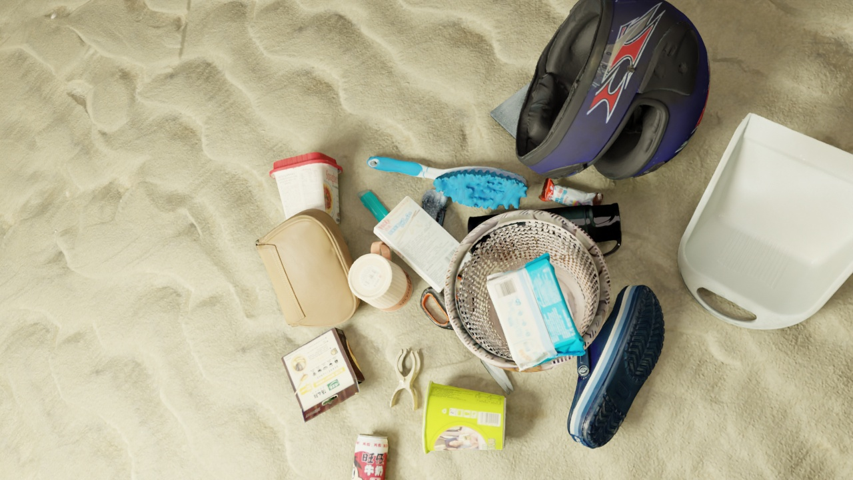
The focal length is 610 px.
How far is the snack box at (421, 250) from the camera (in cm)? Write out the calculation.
Opposite edges: (376, 225), (444, 288)
Real size ≈ 15.9 cm
Apparent size = √((444 - 376)² + (288 - 225)²) = 93 px
Distance from the camera = focal length × real size / apparent size = 610 × 15.9 / 93 = 104.3 cm
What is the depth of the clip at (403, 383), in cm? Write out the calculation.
Opposite edges: (401, 349), (394, 405)
Real size ≈ 9.5 cm
Apparent size = √((401 - 394)² + (405 - 349)²) = 56 px
Distance from the camera = focal length × real size / apparent size = 610 × 9.5 / 56 = 103.5 cm
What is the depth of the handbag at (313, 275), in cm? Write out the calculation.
Opposite edges: (291, 216), (336, 326)
Real size ≈ 20.7 cm
Apparent size = √((336 - 291)² + (326 - 216)²) = 119 px
Distance from the camera = focal length × real size / apparent size = 610 × 20.7 / 119 = 106.1 cm
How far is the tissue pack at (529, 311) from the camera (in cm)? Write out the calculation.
Opposite edges: (540, 255), (580, 356)
Real size ≈ 13.9 cm
Apparent size = √((580 - 540)² + (356 - 255)²) = 109 px
Distance from the camera = focal length × real size / apparent size = 610 × 13.9 / 109 = 77.8 cm
